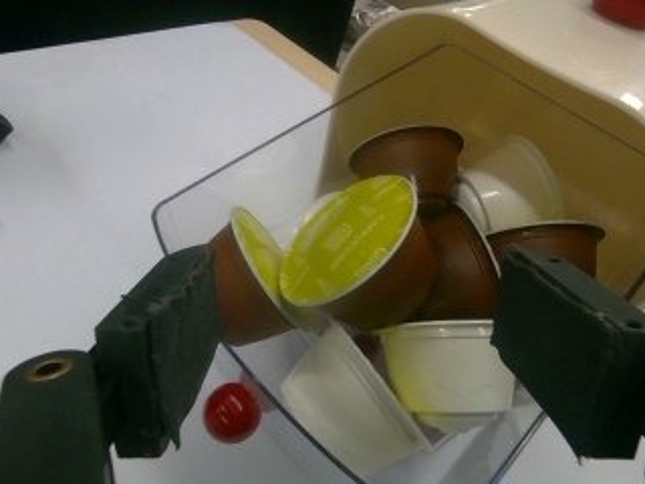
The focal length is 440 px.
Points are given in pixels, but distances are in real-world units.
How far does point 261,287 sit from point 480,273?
0.074 metres

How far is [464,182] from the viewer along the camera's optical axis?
0.627 feet

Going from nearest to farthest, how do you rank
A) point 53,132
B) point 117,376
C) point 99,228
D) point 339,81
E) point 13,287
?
point 117,376 < point 339,81 < point 13,287 < point 99,228 < point 53,132

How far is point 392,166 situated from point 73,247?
23.4cm

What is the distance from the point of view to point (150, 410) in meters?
0.066

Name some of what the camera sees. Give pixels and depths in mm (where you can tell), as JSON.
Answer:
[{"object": "clear drawer", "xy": [196, 214]}, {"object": "small red ball", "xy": [230, 414], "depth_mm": 127}]

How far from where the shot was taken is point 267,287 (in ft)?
0.443

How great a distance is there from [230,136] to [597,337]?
386mm

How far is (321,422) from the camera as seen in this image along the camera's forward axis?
5.09 inches

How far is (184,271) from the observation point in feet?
0.270

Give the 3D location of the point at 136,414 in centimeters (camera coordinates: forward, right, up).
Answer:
(6.7, -2.9, -2.6)

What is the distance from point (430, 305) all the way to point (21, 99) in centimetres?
41.2

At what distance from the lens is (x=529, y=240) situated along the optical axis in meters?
0.157

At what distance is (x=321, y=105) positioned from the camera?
1.587 feet

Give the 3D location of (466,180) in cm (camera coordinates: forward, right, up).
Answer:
(19.0, 6.2, 2.7)

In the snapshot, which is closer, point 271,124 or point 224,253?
point 224,253

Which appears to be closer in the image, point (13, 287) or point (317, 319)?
point (317, 319)

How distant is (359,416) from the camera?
126 millimetres
